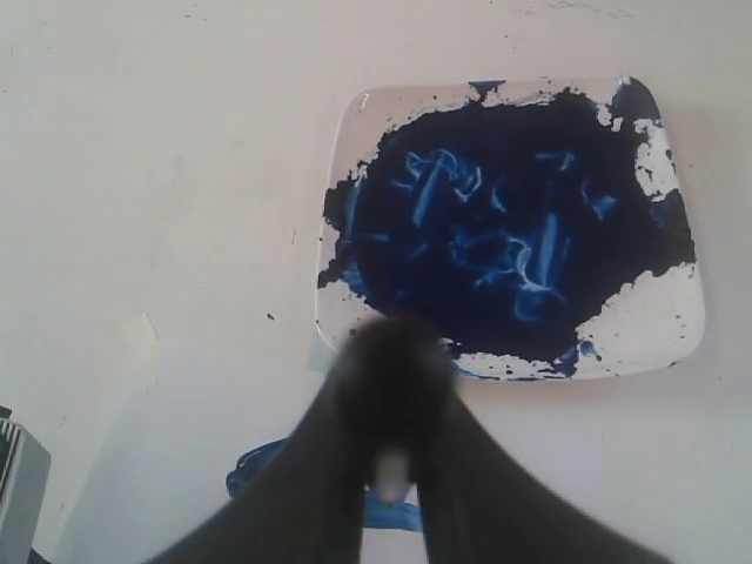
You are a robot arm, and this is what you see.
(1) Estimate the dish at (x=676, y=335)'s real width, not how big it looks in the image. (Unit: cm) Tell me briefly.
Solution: The dish at (x=676, y=335) is roughly 24.5 centimetres across.
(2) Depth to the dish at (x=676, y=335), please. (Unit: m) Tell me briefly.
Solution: The distance from the camera to the dish at (x=676, y=335) is 0.340 metres.
